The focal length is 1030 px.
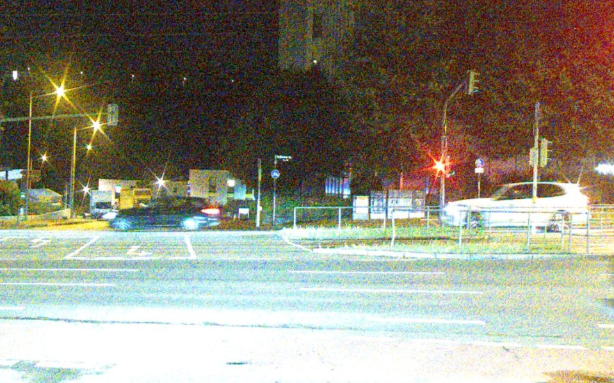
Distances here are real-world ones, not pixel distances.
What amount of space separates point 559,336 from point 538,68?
41.9 m

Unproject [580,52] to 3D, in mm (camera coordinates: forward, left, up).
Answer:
(52219, -13578, 6620)

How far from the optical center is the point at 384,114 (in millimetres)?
51365

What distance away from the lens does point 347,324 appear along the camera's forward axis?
12.8 metres

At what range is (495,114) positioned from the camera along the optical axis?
54525mm

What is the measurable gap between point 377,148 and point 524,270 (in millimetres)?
31558

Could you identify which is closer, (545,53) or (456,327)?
(456,327)

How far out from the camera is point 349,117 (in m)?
59.9

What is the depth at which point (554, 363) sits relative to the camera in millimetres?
10331

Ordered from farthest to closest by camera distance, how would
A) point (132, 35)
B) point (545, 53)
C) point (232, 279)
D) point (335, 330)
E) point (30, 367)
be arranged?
point (545, 53) → point (132, 35) → point (232, 279) → point (335, 330) → point (30, 367)

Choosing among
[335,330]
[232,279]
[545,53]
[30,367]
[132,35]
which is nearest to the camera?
[30,367]

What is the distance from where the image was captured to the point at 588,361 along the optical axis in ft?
34.4

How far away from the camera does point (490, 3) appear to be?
54.2m

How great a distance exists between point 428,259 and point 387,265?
181 cm

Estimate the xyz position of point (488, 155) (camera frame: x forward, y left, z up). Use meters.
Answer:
(58.91, -10.21, 1.93)

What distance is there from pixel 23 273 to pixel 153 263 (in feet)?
11.9

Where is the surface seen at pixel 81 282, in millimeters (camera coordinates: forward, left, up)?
(17543, 3862, -1482)

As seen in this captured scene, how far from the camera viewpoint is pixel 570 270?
20886 mm

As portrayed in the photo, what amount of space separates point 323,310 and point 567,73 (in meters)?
40.9

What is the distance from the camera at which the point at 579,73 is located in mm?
53441

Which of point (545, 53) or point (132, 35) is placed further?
point (545, 53)

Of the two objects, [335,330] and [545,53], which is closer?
[335,330]

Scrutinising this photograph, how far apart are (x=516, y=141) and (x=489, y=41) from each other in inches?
239
